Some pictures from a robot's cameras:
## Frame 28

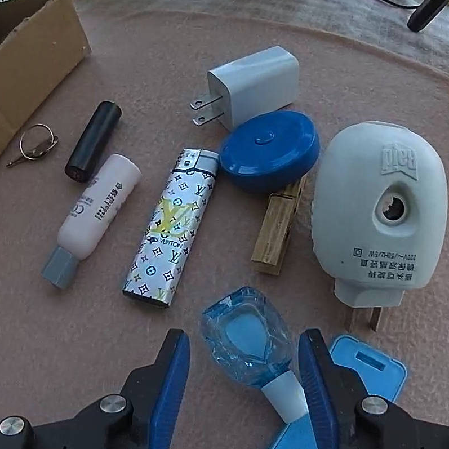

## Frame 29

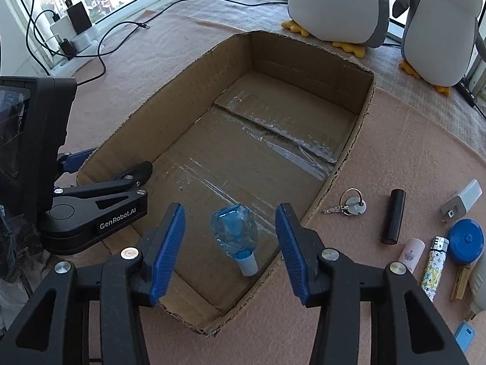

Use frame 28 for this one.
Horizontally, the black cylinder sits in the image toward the left.
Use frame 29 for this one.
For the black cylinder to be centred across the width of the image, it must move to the left.
